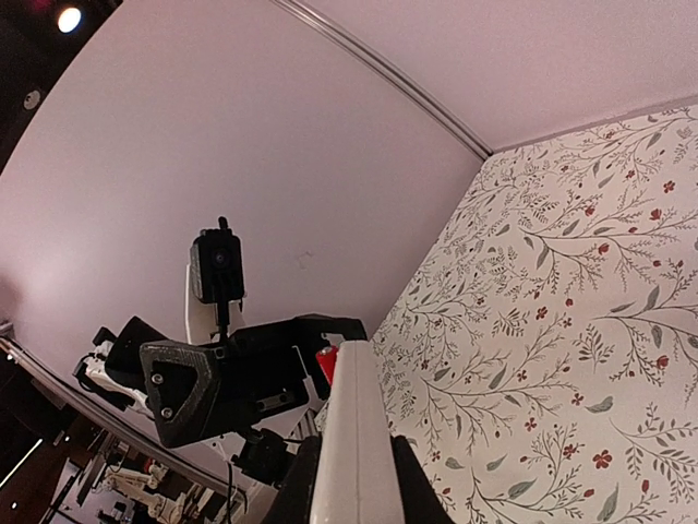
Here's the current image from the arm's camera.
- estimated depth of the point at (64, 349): 0.658 m
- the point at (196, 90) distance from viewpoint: 0.694 m
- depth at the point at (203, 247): 0.254 m
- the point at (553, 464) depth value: 0.261 m
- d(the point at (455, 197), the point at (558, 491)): 0.698 m
